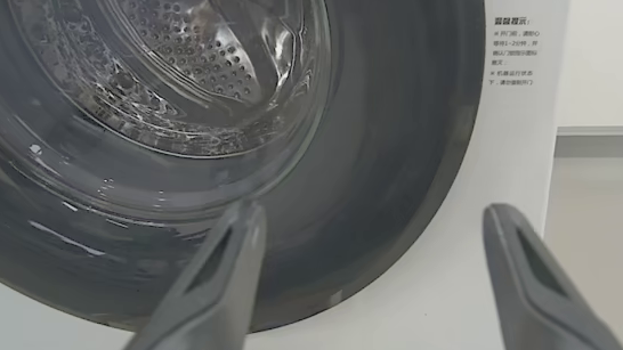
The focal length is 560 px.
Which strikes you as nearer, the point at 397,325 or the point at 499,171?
the point at 499,171

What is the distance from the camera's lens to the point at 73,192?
0.45 metres

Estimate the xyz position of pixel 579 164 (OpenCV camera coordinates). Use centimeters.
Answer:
(49.5, -1.9, 101.6)

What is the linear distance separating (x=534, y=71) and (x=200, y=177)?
0.847ft

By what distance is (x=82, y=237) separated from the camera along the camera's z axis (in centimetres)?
43.8

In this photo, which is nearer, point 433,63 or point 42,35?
point 433,63

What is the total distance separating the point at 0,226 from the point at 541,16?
0.39 meters

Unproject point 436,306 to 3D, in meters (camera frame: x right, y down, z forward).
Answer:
(0.099, 0.105, 0.447)

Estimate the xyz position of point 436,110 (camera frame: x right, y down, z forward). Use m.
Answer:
(0.072, -0.038, 0.323)

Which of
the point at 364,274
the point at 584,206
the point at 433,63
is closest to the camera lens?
the point at 433,63

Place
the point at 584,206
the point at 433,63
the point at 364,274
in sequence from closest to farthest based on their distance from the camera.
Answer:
the point at 433,63, the point at 364,274, the point at 584,206

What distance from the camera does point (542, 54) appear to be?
0.33 m

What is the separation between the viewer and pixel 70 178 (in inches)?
17.60

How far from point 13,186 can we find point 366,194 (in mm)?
261

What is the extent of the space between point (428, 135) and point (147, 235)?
23.5cm

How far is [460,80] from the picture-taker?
12.26 inches

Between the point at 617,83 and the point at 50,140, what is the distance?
0.87m

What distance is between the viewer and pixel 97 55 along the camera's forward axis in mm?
428

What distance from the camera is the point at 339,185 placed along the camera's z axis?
37.4cm

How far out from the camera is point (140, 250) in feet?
1.44

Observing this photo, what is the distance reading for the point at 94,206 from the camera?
0.45m

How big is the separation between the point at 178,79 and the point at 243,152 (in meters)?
0.07

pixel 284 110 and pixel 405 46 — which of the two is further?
pixel 284 110
